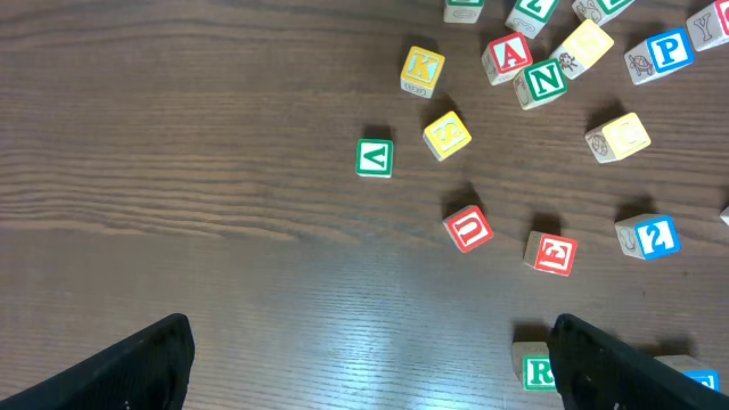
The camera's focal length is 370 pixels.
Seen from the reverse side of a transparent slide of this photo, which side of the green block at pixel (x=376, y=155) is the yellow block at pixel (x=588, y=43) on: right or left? Left.
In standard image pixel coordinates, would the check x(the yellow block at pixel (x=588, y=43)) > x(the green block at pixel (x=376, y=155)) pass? Yes.
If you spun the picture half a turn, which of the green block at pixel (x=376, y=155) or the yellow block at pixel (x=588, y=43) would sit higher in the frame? The green block.
